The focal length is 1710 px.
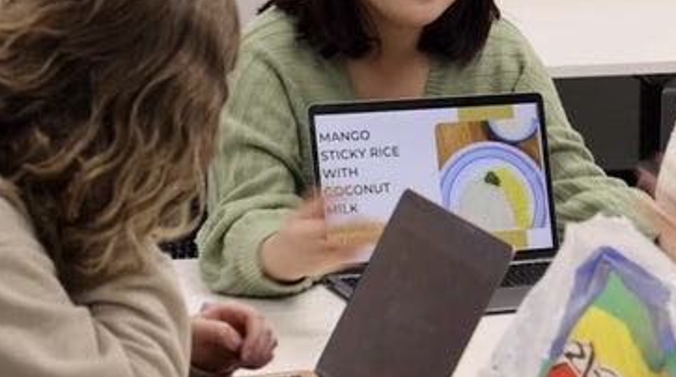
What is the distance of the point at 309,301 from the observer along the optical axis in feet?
7.15

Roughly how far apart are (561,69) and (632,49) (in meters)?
0.30

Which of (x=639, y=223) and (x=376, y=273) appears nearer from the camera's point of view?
(x=376, y=273)

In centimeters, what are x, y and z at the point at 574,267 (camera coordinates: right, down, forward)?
(20, 7, 144)

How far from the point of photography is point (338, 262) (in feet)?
6.78

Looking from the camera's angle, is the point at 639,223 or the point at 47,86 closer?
the point at 47,86

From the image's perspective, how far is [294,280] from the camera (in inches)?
84.7

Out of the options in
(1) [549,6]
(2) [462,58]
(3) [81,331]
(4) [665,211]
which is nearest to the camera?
(3) [81,331]

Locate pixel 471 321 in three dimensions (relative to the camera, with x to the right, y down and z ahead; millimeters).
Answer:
(125, 125, 1594)

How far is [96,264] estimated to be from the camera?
1.55m

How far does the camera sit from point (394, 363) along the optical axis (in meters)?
1.71

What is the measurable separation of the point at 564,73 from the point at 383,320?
214 centimetres

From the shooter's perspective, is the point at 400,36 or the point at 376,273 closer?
the point at 376,273

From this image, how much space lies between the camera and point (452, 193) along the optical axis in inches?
86.7

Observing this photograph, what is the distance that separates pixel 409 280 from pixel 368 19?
81cm

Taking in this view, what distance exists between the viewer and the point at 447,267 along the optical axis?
5.44ft

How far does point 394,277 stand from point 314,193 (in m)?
0.49

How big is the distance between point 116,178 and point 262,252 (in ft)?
2.03

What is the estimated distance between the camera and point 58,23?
1531mm

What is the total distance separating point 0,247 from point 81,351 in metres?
0.12

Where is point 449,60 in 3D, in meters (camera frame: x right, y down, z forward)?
(0.16, -0.19, 2.49)

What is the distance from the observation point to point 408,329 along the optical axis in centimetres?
170

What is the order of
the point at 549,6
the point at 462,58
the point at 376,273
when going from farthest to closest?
the point at 549,6 → the point at 462,58 → the point at 376,273
